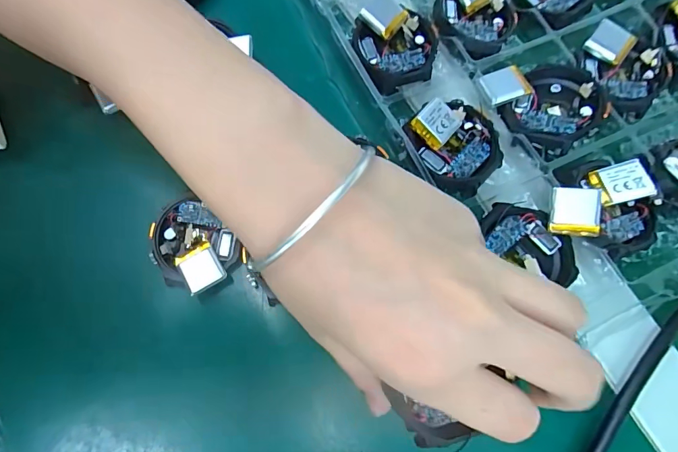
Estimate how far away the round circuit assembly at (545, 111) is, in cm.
21.5
